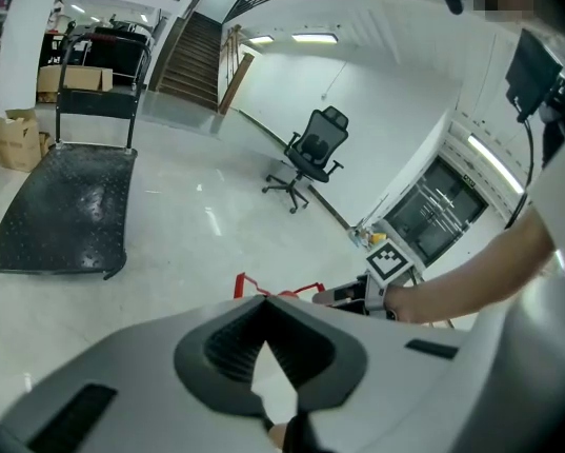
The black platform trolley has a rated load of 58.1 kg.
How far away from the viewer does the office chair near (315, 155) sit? around 1.82 meters
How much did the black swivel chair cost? I can't tell the chair's price from a photo.
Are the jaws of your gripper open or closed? They look partly open.
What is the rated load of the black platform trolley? 58.1 kg
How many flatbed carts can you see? There is one flatbed cart.
